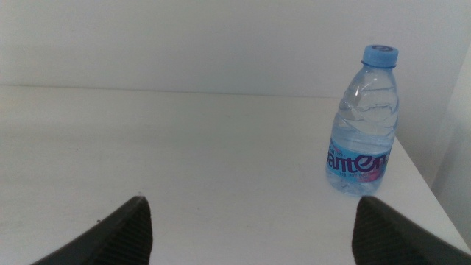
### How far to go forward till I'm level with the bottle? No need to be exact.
23cm

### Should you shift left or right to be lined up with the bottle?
Right

